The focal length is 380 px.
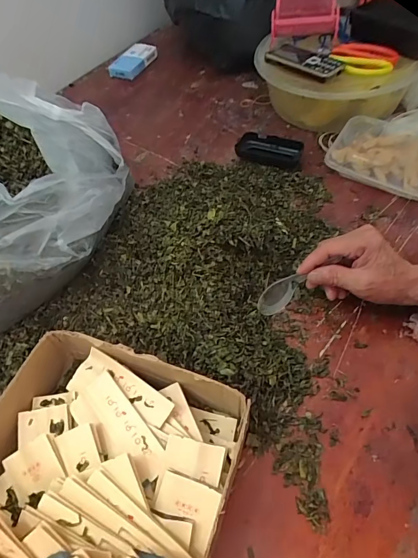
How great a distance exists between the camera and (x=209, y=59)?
78.0 centimetres

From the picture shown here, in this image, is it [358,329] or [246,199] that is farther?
[246,199]

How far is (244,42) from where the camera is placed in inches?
29.76

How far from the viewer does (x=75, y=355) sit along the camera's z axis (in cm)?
44.3

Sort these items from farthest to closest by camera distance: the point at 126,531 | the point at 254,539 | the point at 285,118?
the point at 285,118 > the point at 254,539 > the point at 126,531

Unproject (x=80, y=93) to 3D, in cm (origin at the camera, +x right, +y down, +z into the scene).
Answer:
(-28.5, -41.0, 84.4)

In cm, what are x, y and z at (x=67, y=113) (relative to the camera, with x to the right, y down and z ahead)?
(-18.4, -21.5, 49.6)

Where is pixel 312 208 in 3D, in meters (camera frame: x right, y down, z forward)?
(0.152, -0.103, 0.558)

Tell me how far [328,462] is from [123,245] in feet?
1.10

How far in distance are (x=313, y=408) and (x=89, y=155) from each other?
16.12 inches

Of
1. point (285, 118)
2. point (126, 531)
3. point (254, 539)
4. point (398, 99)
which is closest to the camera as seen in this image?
point (126, 531)

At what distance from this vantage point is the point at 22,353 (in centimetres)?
44.6

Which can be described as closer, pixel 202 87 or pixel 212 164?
pixel 212 164

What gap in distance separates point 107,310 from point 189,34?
0.63 metres

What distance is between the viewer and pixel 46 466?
0.34 m

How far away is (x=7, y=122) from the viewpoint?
0.49 metres

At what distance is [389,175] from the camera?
22.08 inches

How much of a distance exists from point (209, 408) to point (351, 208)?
13.80 inches

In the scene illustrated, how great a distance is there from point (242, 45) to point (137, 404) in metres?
0.72

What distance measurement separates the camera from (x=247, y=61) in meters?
0.79

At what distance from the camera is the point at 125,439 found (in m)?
0.35

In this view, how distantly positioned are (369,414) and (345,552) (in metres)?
0.13
